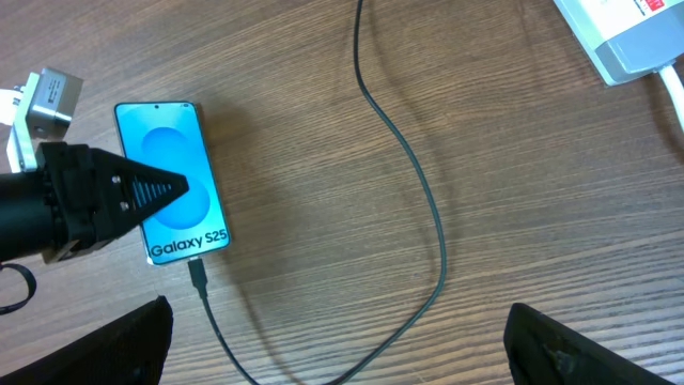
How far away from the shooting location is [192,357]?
1.077ft

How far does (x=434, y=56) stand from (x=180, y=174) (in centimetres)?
23.4

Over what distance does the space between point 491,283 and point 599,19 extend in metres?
0.207

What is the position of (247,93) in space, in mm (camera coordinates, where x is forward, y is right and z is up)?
(329, -87, 93)

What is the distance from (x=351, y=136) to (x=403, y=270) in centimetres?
12.2

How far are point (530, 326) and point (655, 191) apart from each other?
253mm

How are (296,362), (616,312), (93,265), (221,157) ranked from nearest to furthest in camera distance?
(616,312) → (296,362) → (221,157) → (93,265)

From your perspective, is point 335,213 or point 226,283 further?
point 226,283

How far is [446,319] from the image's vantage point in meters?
0.279

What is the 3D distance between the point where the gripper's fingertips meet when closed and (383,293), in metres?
0.207

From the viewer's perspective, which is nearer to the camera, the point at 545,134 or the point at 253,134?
the point at 545,134

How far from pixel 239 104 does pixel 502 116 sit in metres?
0.233

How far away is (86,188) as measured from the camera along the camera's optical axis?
22.7 centimetres

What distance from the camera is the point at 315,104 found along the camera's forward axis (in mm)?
313

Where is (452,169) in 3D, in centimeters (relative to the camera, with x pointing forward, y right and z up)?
(28.4, 9.3, 1.8)

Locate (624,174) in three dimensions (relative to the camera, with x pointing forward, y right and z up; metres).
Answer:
(0.256, 0.213, 0.013)

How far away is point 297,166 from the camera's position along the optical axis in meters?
0.314

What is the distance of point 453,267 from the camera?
28.0cm

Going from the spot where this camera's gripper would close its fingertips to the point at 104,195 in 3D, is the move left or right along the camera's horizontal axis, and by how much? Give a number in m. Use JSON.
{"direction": "left", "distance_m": 0.160}

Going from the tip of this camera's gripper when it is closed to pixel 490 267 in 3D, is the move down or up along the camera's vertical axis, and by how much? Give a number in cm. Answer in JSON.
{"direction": "down", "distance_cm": 2.6}

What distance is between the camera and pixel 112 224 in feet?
0.766

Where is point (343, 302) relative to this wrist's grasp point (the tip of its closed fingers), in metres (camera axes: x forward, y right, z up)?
(0.204, 0.005, -0.060)

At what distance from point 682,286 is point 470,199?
0.507ft

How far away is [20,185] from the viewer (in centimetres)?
21.1

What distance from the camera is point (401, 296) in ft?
0.945

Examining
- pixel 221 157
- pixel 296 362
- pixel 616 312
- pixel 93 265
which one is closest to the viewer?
pixel 616 312

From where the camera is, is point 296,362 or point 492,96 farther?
point 296,362
